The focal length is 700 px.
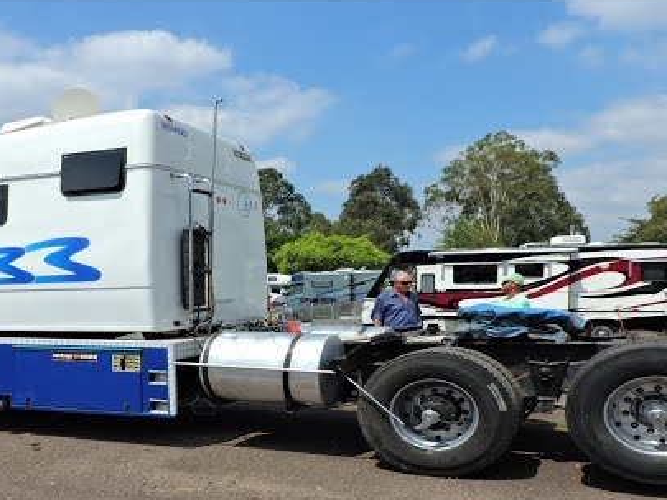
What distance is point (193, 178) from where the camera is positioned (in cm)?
735

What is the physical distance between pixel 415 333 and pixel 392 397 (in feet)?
2.91

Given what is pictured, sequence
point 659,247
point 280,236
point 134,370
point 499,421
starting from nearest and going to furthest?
point 499,421, point 134,370, point 659,247, point 280,236

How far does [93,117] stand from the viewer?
704 cm

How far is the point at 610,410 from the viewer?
18.0ft

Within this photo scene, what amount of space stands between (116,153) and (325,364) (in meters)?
2.91

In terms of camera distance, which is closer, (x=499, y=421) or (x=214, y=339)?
(x=499, y=421)

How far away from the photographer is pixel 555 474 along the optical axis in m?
5.92

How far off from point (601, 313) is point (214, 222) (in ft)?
41.2

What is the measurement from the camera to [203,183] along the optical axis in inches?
296

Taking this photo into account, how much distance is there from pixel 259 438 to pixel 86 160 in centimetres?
338

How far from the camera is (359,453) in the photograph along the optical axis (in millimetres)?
6663

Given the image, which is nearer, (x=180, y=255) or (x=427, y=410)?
(x=427, y=410)

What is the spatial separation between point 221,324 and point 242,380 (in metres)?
1.27

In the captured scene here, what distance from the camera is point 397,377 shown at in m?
5.88

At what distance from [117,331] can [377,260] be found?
38.4 meters

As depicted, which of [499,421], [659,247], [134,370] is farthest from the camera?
[659,247]

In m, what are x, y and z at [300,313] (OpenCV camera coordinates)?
(-1.07, 2.04, 22.20)

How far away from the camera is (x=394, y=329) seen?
261 inches

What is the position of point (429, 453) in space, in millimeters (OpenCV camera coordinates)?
(788, 1687, 5756)

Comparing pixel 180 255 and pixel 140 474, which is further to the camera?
pixel 180 255

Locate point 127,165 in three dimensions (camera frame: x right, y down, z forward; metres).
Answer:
(-2.02, -0.83, 6.74)

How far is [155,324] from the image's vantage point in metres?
6.74
